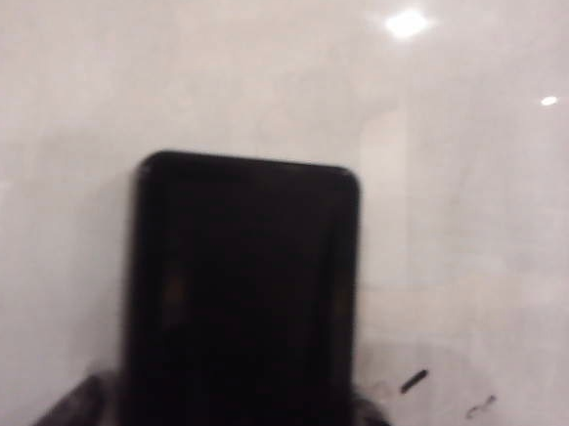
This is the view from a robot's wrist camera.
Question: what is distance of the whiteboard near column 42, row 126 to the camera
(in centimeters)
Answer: 9.7 cm from the camera.

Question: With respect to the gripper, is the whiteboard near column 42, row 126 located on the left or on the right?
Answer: My answer: left.

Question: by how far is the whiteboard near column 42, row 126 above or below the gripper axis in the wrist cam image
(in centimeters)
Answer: Moving 4.9 cm up aligns it.

